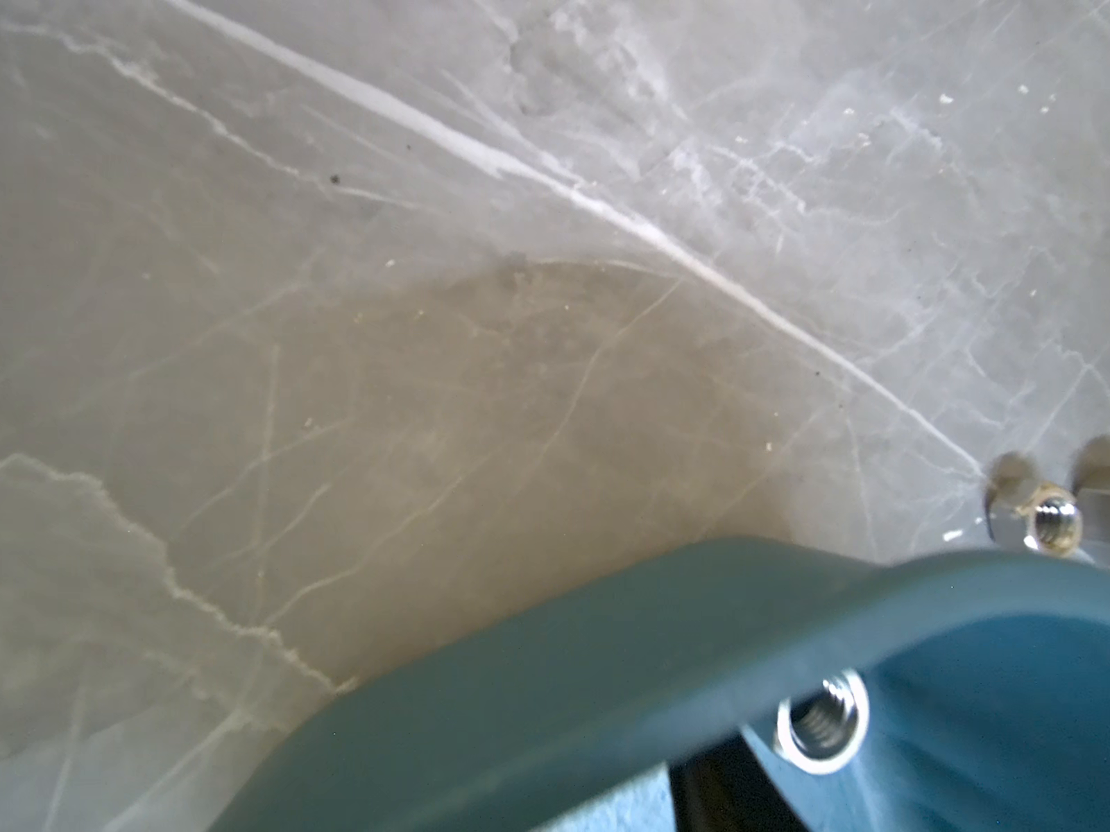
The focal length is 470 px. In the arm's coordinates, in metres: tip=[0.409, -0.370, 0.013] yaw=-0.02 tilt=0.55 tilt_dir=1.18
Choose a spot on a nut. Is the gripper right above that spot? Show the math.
Nut: at (820, 723)
Going straight down, the gripper lands at: (562, 645)
Error right in the image ≈ 0.055 m
Error up in the image ≈ -0.016 m
Image right, in the arm's axes = (cos(yaw), sin(yaw)) = (cos(-0.02), sin(-0.02)) = (1.000, -0.020)
Image up, in the arm's axes = (-sin(yaw), cos(yaw)) = (0.020, 1.000)
Move = error right × image right + error up × image up = 0.055 × (1.000, -0.020) + (-0.016) × (0.020, 1.000) = (0.055, -0.017) m
New position = tip + move = (0.409, -0.370) + (0.055, -0.017) = (0.464, -0.387) m
Distance to move = √(0.055² + (-0.017)²) = 0.058 m
Lined up (within 0.02 m)? 0.058 ≥ 0.02, so no
